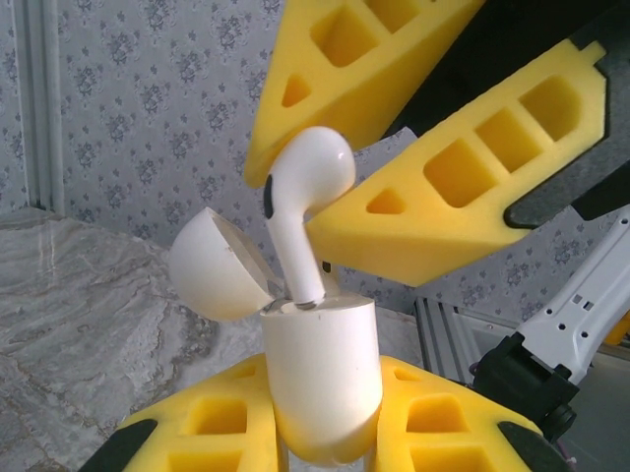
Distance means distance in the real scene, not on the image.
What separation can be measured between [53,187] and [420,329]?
70.9cm

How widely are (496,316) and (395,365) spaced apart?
727 mm

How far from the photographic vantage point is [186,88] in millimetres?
626

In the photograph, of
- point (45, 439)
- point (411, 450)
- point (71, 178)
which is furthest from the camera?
point (71, 178)

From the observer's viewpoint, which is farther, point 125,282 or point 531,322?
point 125,282

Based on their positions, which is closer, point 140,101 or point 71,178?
point 140,101

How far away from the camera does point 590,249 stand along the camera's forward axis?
25.59 inches

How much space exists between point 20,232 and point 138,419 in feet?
2.241

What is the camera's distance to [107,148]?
0.684 metres

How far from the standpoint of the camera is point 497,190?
2.48 inches

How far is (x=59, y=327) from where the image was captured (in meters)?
0.446

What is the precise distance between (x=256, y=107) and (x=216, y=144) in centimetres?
9.5

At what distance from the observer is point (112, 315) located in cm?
48.5

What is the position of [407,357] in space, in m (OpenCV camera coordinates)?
(0.136, 0.175, 0.555)

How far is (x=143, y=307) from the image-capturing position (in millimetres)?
511

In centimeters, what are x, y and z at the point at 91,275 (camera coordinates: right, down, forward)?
(-31.5, 5.6, 54.3)

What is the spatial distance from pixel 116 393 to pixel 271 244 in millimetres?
378

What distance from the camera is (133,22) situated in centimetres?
59.7

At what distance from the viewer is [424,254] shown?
6.8 centimetres

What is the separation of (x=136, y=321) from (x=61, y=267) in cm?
15.7

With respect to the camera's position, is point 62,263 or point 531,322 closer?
point 531,322

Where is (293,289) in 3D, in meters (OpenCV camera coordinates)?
(-0.003, 0.009, 0.067)

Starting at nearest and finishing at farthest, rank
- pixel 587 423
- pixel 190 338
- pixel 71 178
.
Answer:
pixel 190 338
pixel 587 423
pixel 71 178
